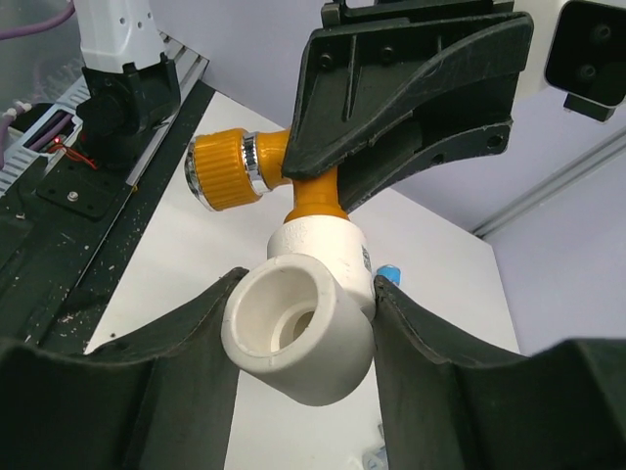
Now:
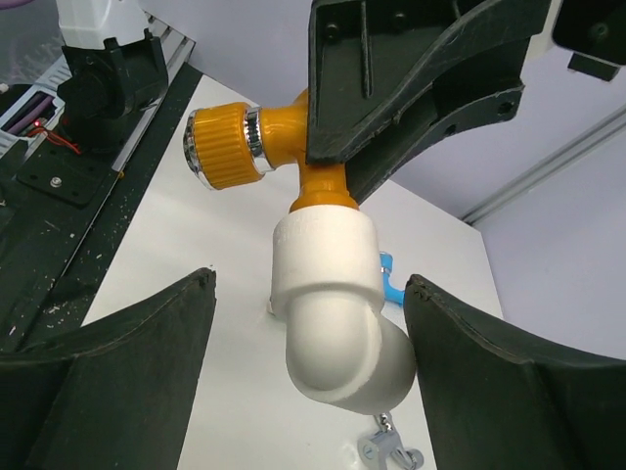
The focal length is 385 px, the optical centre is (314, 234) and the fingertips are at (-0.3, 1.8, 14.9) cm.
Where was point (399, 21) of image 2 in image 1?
[387, 54]
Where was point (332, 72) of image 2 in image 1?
[320, 97]
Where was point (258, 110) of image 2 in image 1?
[255, 135]
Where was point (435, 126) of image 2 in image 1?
[420, 154]
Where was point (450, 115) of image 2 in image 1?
[436, 144]
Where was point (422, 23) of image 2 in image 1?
[410, 57]
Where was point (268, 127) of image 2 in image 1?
[264, 151]
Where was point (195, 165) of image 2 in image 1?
[195, 188]
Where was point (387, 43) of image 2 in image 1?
[376, 74]
